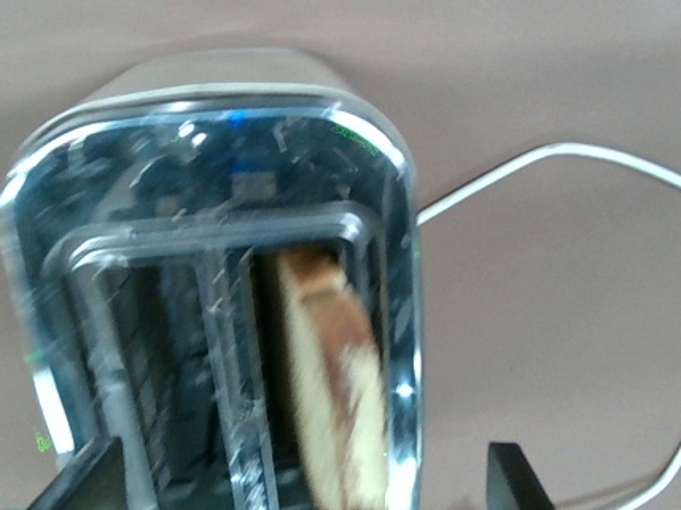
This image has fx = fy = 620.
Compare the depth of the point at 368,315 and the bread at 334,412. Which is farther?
The point at 368,315
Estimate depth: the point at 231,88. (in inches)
8.4 in
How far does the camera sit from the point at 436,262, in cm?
44.2 cm
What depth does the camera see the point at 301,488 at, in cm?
28.8 cm
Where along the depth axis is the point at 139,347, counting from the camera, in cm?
25.5 cm
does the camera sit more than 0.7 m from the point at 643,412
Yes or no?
No
